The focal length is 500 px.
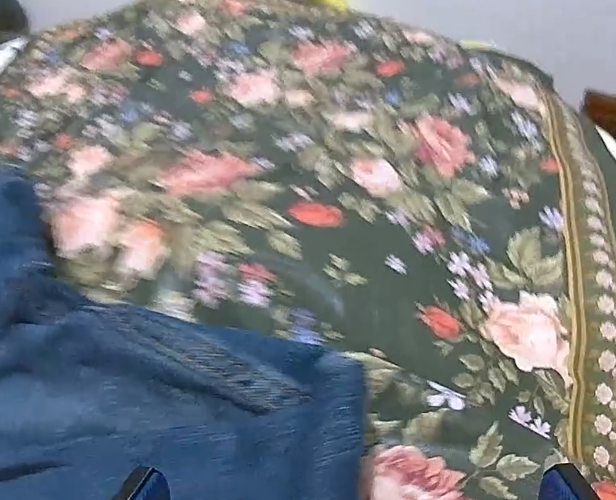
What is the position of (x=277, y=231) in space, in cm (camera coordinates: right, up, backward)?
(-1.6, 0.9, -25.5)

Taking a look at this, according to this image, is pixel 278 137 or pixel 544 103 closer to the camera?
pixel 278 137

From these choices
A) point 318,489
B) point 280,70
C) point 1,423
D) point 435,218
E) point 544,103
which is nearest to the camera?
point 318,489

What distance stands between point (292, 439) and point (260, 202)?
0.148 meters

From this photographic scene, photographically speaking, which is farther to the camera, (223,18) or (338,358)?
(223,18)

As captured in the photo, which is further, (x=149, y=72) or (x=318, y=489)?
(x=149, y=72)

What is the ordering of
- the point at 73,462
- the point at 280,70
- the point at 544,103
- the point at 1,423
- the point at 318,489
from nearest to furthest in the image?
the point at 318,489
the point at 73,462
the point at 1,423
the point at 544,103
the point at 280,70

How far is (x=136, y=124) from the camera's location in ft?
1.560

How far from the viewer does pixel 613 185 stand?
327mm

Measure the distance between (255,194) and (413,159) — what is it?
0.410ft

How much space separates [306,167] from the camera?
313mm

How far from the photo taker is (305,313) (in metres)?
0.224

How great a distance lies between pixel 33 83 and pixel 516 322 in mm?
595

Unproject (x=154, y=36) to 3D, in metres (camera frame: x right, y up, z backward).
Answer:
(-0.185, 0.260, -0.533)

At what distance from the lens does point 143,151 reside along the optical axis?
1.497 feet

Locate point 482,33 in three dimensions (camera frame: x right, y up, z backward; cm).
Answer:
(44.8, 60.0, -118.1)

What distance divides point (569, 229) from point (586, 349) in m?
0.094

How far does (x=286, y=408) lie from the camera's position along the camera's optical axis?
0.167m

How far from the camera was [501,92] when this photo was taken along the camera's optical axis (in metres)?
0.412

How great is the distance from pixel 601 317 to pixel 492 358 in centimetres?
8.3

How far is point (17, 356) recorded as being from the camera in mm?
189

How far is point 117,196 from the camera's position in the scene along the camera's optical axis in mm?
285

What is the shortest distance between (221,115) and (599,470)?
1.436 ft
